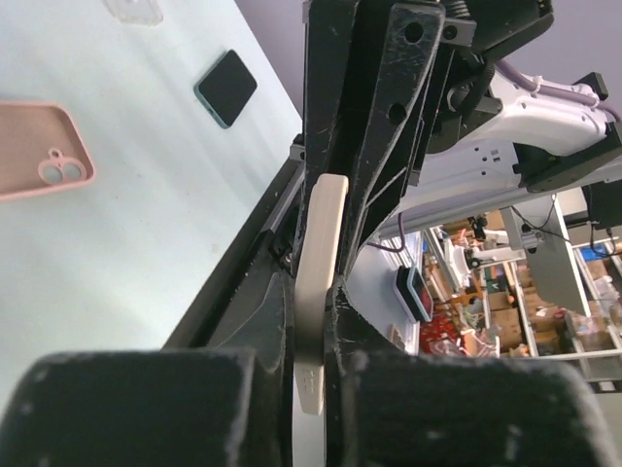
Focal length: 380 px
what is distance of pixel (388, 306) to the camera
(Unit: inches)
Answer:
35.4 in
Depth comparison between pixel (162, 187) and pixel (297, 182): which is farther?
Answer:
Pixel (297, 182)
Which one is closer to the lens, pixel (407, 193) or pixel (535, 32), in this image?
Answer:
Pixel (535, 32)
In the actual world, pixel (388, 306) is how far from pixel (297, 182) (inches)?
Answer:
15.7 in
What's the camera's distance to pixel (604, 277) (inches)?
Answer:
156.5 in
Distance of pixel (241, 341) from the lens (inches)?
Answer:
3.2 in
